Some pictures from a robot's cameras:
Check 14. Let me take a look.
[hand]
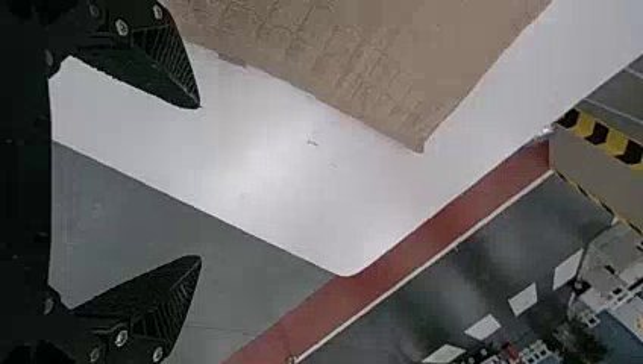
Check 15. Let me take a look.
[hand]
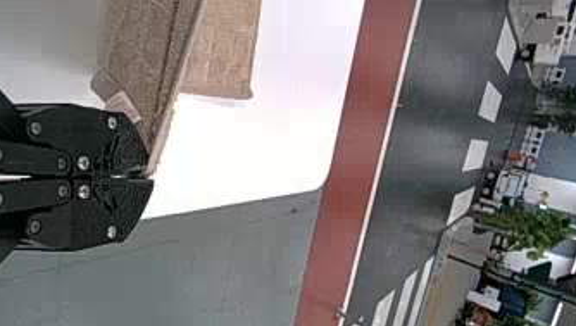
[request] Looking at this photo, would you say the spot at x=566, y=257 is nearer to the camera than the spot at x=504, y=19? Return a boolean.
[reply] False
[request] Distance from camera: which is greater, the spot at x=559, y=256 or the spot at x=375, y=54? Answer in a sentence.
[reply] Out of the spot at x=559, y=256 and the spot at x=375, y=54, the one further from the camera is the spot at x=559, y=256.
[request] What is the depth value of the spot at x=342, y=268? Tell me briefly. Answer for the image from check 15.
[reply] The depth of the spot at x=342, y=268 is 3.07 m.
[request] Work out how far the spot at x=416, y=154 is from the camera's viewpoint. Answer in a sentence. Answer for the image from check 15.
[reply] Looking through the camera, the spot at x=416, y=154 is about 3.95 m away.
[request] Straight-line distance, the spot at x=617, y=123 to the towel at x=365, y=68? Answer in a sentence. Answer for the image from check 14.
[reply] From the spot at x=617, y=123 to the towel at x=365, y=68 it is 2.21 m.
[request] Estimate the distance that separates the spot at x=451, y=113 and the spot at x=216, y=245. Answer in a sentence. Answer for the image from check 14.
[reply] Between the spot at x=451, y=113 and the spot at x=216, y=245, the distance is 1.44 m.
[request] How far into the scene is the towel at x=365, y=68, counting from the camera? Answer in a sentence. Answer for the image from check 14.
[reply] Relative to the camera, the towel at x=365, y=68 sits at a depth of 0.33 m.
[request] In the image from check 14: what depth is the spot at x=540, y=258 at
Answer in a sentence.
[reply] In camera coordinates, the spot at x=540, y=258 has a depth of 4.79 m.
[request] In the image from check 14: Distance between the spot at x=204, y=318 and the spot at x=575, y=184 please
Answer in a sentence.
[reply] Measured in 3D, the distance from the spot at x=204, y=318 to the spot at x=575, y=184 is 2.85 m.
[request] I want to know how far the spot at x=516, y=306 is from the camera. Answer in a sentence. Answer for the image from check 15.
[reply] Looking through the camera, the spot at x=516, y=306 is about 11.50 m away.
